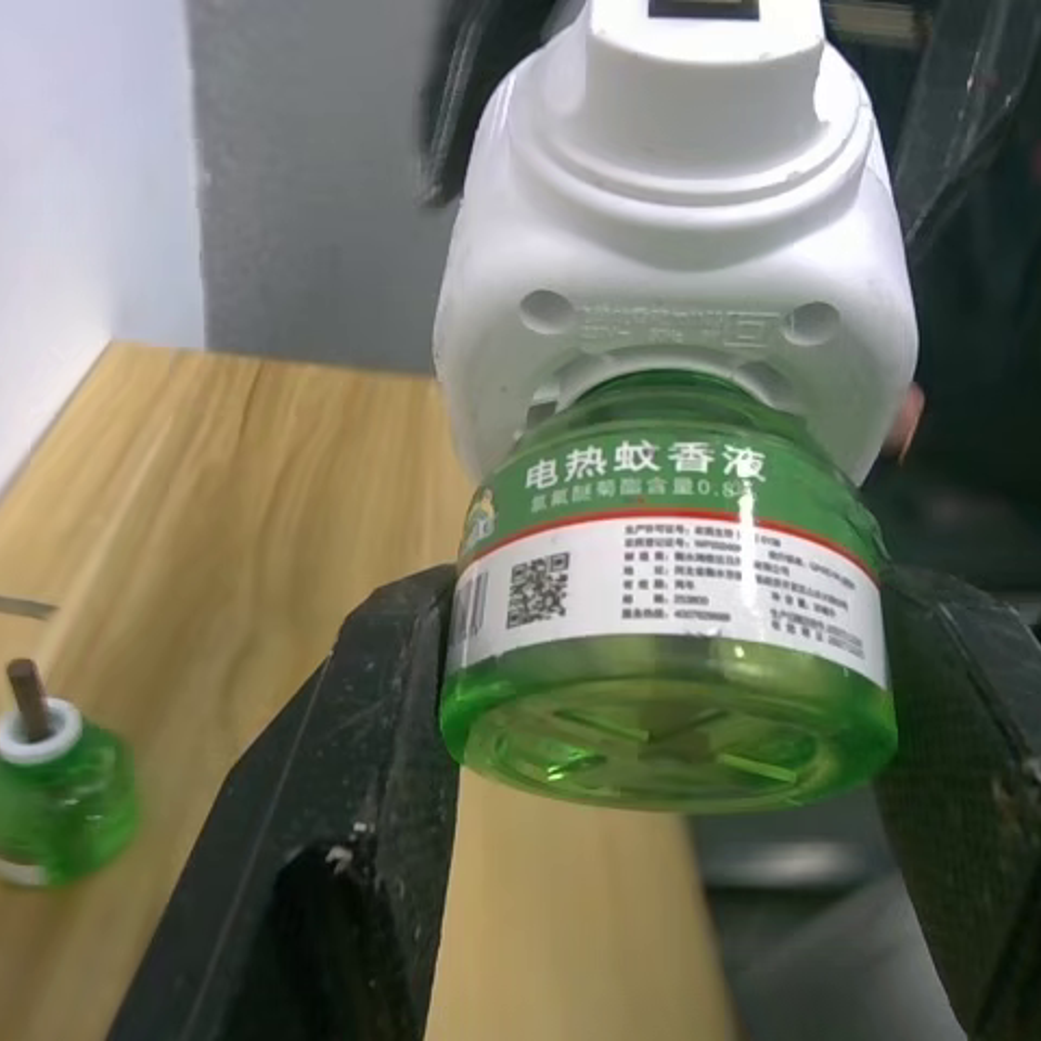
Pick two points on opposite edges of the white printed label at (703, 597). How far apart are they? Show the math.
True span ≈ 3.7 cm
Opposite edges: (459, 589), (879, 604)
Span in pixels = sqrt((879 - 459)^2 + (604 - 589)^2) = 420 px
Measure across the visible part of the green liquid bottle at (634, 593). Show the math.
True span ≈ 3.7 cm
Opposite edges: (458, 593), (877, 593)
Span in pixels = 877 - 458 = 419 px
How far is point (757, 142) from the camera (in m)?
0.077
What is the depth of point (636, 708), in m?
0.069
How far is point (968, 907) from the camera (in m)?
0.067
